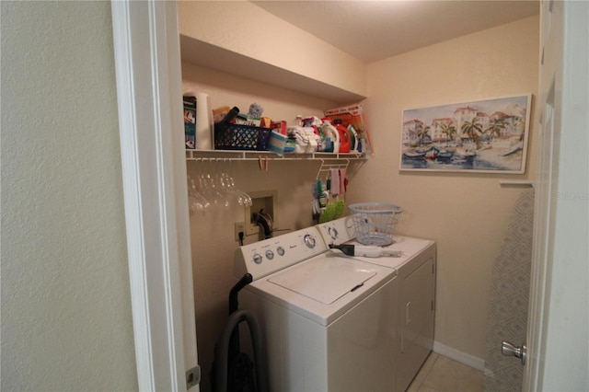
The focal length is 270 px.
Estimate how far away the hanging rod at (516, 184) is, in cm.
177.1
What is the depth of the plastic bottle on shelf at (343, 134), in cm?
216.8
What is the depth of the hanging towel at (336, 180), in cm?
215.2
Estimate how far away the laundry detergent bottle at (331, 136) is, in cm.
202.7
